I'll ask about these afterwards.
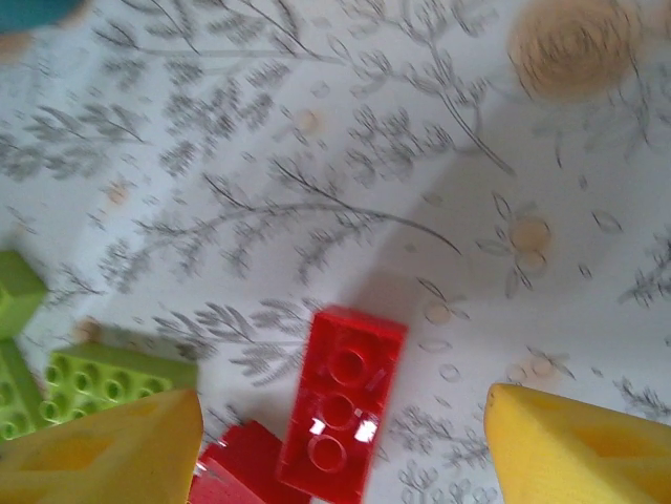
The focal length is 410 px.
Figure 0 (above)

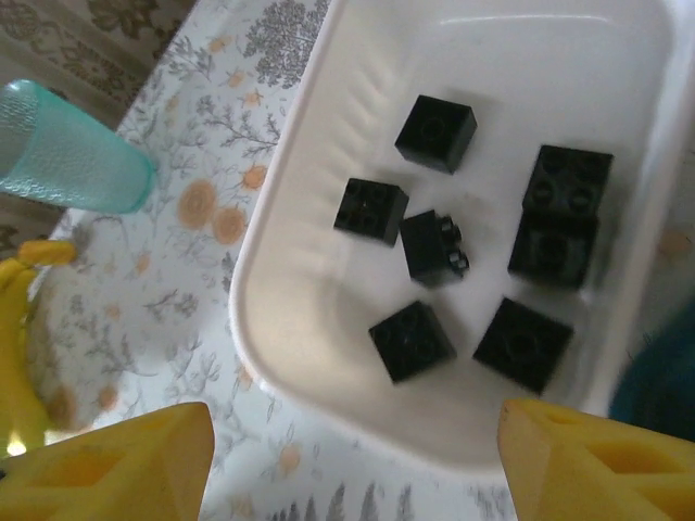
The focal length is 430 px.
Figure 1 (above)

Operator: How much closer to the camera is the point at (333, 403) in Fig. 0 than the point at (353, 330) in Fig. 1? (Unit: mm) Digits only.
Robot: 105
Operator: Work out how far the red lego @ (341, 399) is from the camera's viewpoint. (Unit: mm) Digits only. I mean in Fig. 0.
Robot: 140
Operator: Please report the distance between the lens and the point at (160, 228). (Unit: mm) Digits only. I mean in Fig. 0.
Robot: 182
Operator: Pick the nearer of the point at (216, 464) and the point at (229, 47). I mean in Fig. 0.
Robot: point at (216, 464)
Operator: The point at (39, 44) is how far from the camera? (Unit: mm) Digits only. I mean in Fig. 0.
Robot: 198
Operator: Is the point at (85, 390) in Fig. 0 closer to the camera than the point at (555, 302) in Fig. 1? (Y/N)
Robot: Y
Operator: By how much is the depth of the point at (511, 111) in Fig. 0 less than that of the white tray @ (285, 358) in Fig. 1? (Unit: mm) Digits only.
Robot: 68
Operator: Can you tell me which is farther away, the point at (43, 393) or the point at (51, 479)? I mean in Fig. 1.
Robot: point at (43, 393)
